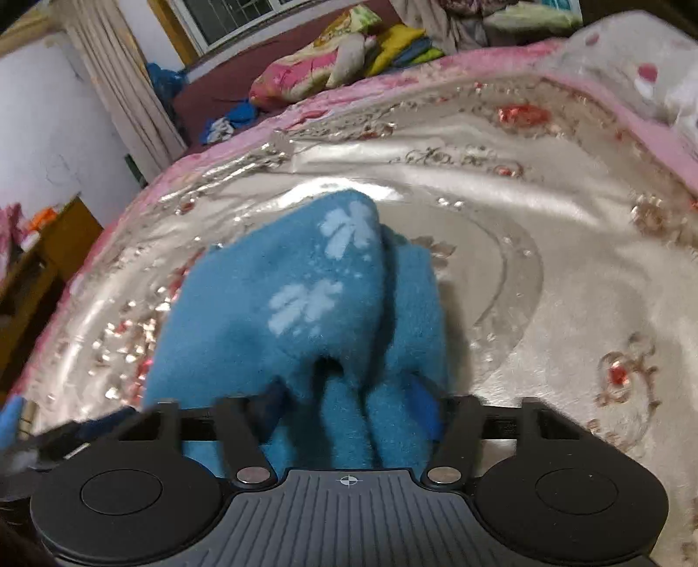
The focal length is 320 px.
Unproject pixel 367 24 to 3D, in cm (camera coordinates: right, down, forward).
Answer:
(8.7, -132.1, 113.7)

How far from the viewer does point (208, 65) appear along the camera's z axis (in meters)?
1.615

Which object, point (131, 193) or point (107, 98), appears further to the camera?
point (131, 193)

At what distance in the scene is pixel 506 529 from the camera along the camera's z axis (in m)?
0.041

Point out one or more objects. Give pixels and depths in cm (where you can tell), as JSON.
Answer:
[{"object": "bedspread", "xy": [545, 284], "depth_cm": 21.7}, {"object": "cloth", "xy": [314, 297]}]

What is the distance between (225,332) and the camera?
170 millimetres

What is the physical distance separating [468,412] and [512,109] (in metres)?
0.543

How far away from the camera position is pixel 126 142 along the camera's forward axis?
5.583ft

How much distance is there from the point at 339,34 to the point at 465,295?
169.3cm

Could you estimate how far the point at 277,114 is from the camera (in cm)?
137.1

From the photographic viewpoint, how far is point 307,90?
1.258 m

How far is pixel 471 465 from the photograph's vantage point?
61 mm

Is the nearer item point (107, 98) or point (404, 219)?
point (404, 219)

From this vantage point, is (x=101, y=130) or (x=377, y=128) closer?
(x=377, y=128)

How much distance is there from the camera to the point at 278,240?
211mm

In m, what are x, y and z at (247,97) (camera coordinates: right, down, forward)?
(-0.584, -1.160, 1.532)

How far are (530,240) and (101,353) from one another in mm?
582

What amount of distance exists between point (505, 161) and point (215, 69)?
83.51 inches
